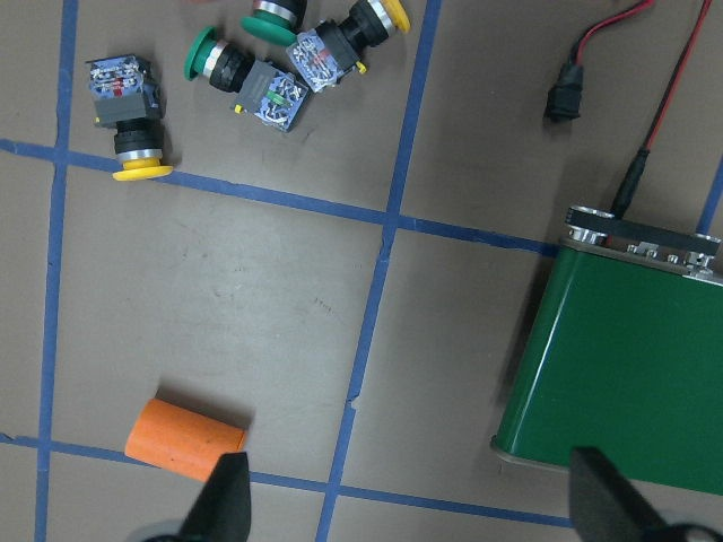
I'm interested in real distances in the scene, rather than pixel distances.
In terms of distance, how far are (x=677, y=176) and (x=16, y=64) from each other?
479 millimetres

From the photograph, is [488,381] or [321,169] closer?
[321,169]

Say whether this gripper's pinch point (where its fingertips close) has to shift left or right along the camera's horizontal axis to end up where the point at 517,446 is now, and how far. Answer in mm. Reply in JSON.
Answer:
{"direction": "right", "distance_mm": 93}

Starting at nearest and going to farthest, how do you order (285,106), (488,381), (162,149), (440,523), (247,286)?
(285,106) → (162,149) → (247,286) → (488,381) → (440,523)

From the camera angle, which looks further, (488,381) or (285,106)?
(488,381)

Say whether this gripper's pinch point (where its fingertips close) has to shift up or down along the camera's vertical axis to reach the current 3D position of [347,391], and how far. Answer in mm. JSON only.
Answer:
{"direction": "down", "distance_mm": 39}

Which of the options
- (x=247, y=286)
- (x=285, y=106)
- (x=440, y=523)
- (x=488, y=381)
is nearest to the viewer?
(x=285, y=106)

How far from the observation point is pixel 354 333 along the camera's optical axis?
41.5cm

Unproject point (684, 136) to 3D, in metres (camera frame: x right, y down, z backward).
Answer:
(0.235, -0.101, -0.385)

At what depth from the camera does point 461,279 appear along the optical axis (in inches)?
15.98

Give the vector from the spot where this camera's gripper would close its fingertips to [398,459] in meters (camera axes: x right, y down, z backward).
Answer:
(0.016, 0.100, -0.284)

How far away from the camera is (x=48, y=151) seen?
371 millimetres

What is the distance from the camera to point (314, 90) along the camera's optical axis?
1.132 ft

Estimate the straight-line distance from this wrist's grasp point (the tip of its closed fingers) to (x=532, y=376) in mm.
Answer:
218

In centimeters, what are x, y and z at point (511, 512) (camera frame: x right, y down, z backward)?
(12.9, 21.1, -46.2)

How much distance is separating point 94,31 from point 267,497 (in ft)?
1.254

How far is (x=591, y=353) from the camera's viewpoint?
347 millimetres

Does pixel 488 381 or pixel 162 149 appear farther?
pixel 488 381

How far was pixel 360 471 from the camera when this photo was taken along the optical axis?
446 millimetres

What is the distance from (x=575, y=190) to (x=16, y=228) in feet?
1.359

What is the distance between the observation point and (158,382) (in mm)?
419

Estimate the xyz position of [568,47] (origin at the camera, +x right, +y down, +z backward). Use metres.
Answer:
(0.143, -0.158, -0.366)

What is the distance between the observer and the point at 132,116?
13.33 inches

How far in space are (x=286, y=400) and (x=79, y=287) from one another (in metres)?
0.181

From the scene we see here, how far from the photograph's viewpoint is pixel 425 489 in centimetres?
45.3

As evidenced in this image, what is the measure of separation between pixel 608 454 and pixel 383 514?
0.198 metres

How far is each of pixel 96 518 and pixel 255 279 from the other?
258 millimetres
